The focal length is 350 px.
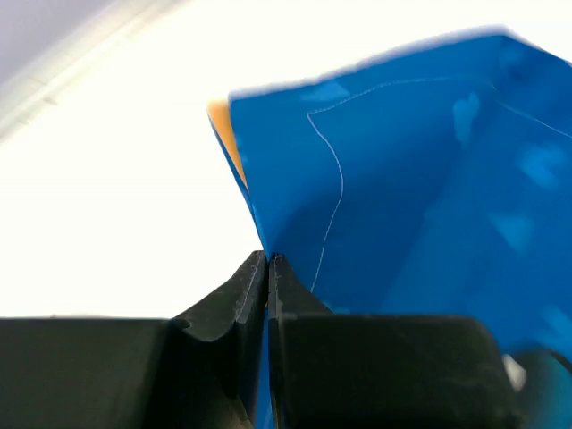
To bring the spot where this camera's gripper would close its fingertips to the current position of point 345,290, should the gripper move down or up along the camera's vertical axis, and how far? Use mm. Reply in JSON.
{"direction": "down", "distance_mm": 42}

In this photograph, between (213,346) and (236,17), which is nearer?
(213,346)

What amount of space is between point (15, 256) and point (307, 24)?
34.4cm

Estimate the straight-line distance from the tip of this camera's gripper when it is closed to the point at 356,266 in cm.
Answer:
16.4

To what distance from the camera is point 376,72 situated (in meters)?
0.302

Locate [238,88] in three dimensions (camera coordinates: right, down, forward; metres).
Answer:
(-0.039, -0.118, 0.311)

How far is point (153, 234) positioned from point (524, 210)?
1.057ft

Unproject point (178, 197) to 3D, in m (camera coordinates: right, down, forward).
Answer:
(-0.093, -0.020, 0.313)

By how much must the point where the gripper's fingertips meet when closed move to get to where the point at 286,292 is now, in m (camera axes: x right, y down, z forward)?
(0.007, 0.003, -0.052)

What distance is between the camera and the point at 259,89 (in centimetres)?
31.0

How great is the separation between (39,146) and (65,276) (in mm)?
126

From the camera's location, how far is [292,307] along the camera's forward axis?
8.6 centimetres

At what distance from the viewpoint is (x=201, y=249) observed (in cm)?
31.0

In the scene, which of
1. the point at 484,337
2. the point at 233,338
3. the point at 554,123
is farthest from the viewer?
the point at 554,123

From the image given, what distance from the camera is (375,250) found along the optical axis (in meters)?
0.297

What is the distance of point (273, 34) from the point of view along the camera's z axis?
0.310 metres

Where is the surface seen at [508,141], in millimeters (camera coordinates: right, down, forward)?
(193, -67, 295)

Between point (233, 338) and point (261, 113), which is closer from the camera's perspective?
point (233, 338)

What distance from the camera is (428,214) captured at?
297 mm

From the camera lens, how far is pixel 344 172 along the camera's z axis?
300 mm

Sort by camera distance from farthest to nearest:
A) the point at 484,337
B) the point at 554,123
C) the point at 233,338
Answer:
the point at 554,123, the point at 233,338, the point at 484,337

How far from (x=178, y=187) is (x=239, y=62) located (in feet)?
0.410

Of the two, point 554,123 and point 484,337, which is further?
point 554,123

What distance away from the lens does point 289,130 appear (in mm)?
306

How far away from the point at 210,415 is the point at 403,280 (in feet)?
0.854

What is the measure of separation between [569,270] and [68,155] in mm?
447

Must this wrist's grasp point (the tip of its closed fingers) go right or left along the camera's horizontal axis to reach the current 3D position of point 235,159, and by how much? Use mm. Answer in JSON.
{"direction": "left", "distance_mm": 36}
